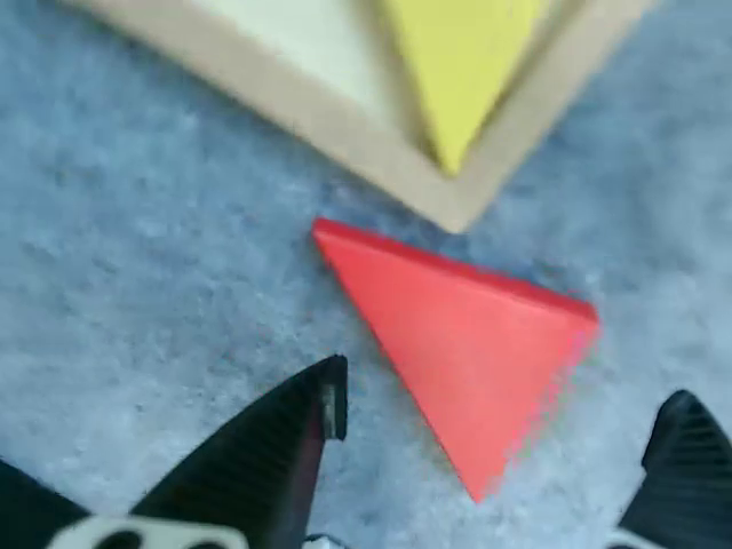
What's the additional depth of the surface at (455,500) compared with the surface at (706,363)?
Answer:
About 3.0 centimetres
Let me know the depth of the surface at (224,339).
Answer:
About 13.2 centimetres
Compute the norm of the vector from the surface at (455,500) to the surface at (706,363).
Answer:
About 8.1 centimetres
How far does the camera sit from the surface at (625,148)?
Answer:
About 10.4 centimetres
